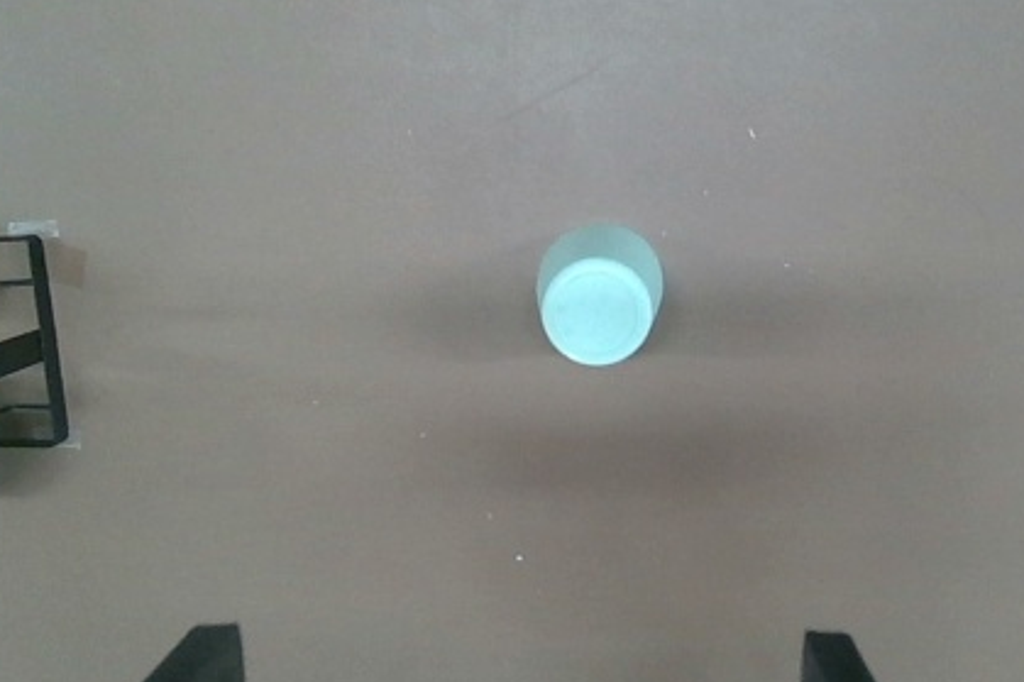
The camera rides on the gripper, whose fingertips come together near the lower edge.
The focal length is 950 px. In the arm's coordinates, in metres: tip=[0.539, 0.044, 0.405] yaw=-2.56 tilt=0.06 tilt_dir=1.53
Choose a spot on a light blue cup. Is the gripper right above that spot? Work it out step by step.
Light blue cup: pixel (602, 279)
Spot straight below the gripper: (589, 322)
Offset right in the image ≈ 0.007 m
Offset up in the image ≈ 0.023 m
Image right, in the arm's axes = (cos(yaw), sin(yaw)) = (cos(-2.56), sin(-2.56)) = (-0.836, -0.549)
Image up, in the arm's axes = (-sin(yaw), cos(yaw)) = (0.549, -0.836)
Move = offset right × image right + offset up × image up = 0.007 × (-0.836, -0.549) + 0.023 × (0.549, -0.836) = (0.007, -0.023) m
Target = tip + move = (0.539, 0.044) + (0.007, -0.023) = (0.546, 0.021) m
Length of the move = √(0.007² + (-0.023)²) = 0.024 m
Lined up (within 0.02 m)? 0.024 ≥ 0.02, so no
